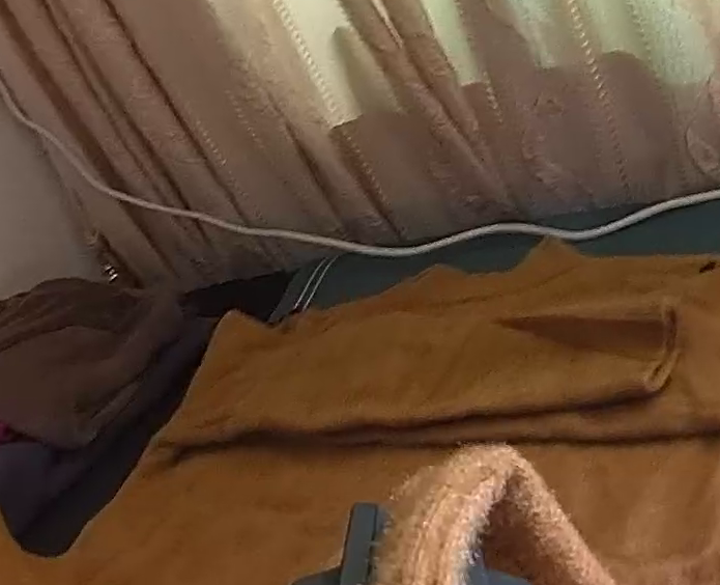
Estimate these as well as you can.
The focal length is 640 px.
**Question:** Relative to the mustard-brown fuzzy sweater at pixel x=471, y=380, how far back does the surface at x=259, y=139 sit? Reply in plain English.
**Answer:** 327 mm more distance.

**Question:** the depth at the surface at x=175, y=445? Reply in plain English.
**Answer:** Its depth is about 490 mm.

**Question:** What depth would a depth sensor at the camera report for the surface at x=501, y=12? Reply in plain English.
**Answer:** Maybe 571 mm.

**Question:** How far back from the lens is the surface at x=535, y=406? Reply in plain English.
**Answer:** I'd estimate 362 mm.

**Question:** Check whether the distance from the camera to the surface at x=520, y=268 is below 390 mm.
**Answer:** No.

**Question:** The surface at x=36, y=22 is how far from the camera? Reply in plain English.
**Answer:** 725 mm, roughly.

